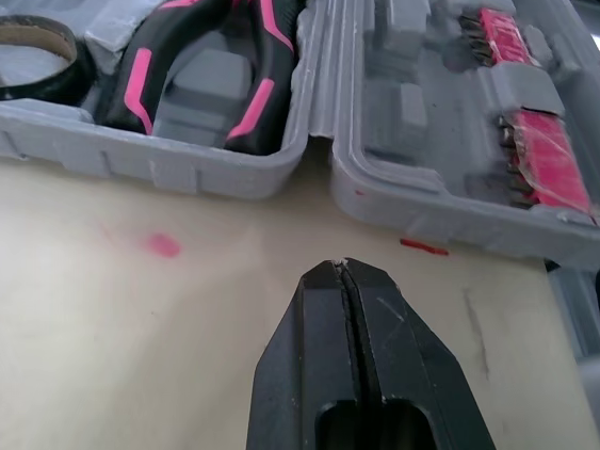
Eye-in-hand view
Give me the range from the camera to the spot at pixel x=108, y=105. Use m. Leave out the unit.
0.122

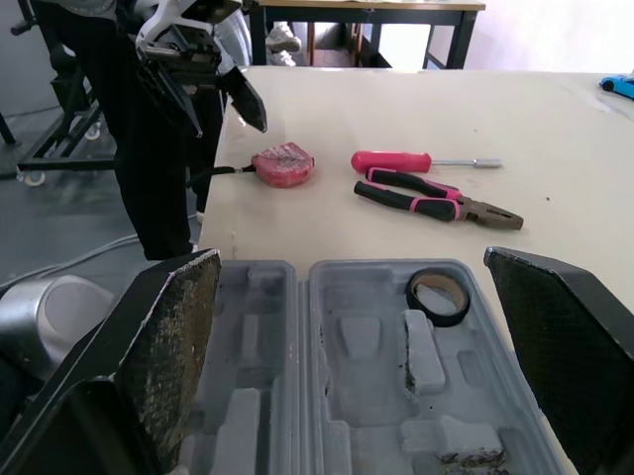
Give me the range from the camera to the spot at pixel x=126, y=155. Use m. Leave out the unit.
0.848

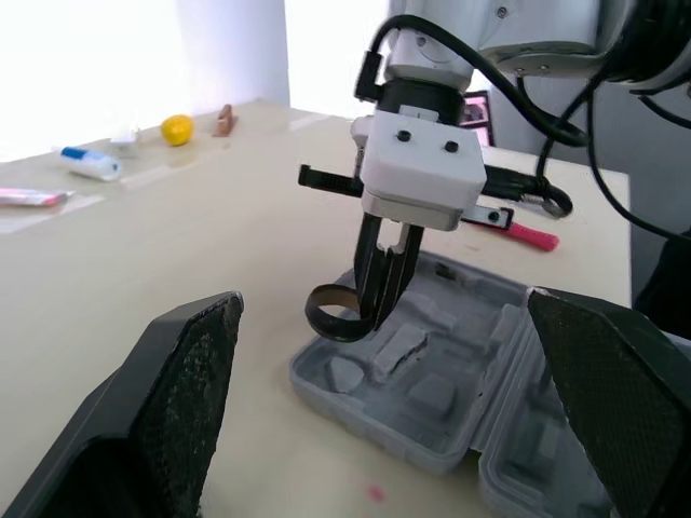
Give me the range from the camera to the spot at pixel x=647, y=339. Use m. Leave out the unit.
0.068

